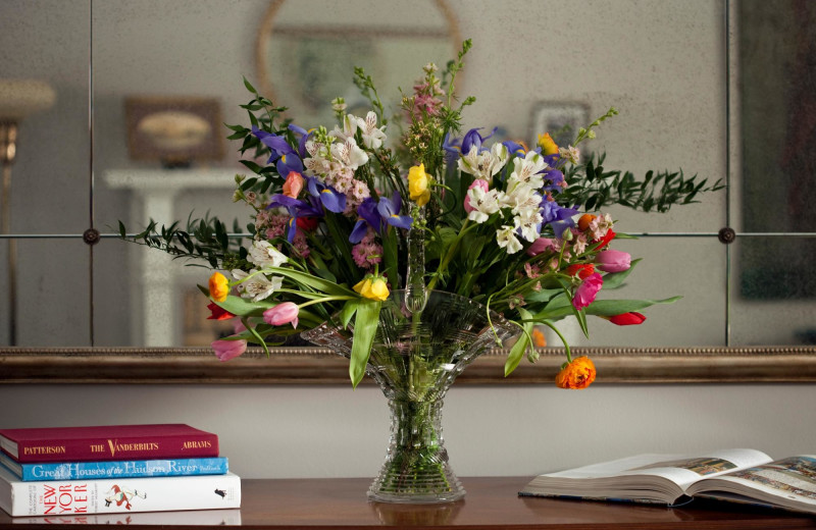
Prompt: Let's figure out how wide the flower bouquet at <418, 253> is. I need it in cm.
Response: It measures about 75.3 cm.

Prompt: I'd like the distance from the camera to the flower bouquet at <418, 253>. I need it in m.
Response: That's 1.734 m.

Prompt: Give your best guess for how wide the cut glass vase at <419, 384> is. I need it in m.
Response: I'd estimate 0.273 m.

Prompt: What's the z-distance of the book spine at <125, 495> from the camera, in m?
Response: It's 1.694 m away.

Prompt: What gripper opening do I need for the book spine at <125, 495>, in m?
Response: Around 0.040 m, I'd say.

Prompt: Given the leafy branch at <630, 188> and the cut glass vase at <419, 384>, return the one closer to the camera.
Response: The cut glass vase, it seems.

